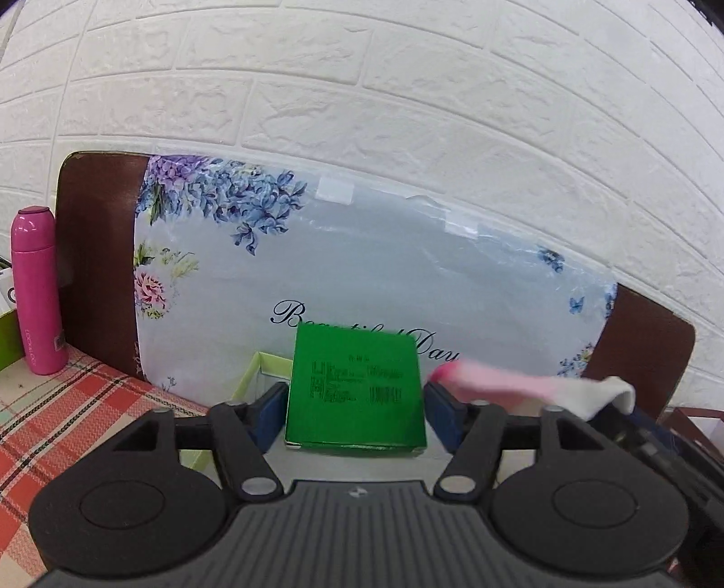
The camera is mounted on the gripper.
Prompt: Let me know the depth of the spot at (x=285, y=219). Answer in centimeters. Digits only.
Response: 26.7

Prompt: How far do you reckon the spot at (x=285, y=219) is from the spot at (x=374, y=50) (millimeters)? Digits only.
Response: 175

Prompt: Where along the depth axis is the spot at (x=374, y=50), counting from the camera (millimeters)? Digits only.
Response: 234

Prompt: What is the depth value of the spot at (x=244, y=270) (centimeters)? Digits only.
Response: 28.3

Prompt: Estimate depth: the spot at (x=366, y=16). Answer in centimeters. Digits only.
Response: 22.1

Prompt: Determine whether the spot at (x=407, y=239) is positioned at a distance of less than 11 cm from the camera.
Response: No.

